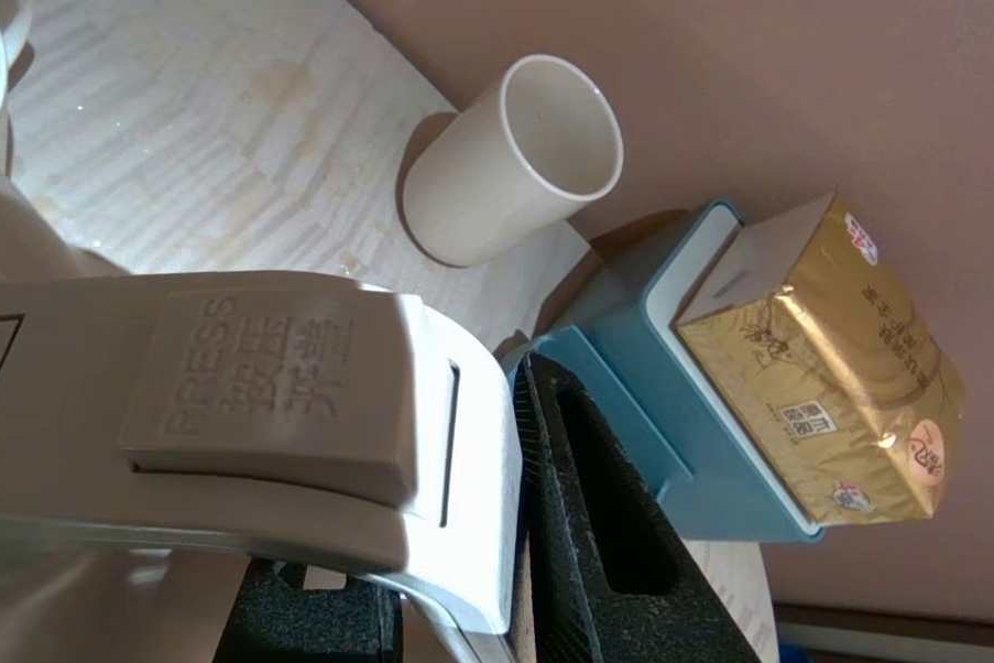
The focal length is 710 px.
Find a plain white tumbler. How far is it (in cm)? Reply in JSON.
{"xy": [510, 159], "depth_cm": 30.8}
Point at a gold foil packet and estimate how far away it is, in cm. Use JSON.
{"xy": [823, 363], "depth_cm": 31.0}
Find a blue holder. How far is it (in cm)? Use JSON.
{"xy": [657, 406], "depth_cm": 37.2}
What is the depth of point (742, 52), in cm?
33.2
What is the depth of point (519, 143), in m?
0.369
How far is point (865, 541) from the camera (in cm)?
60.0
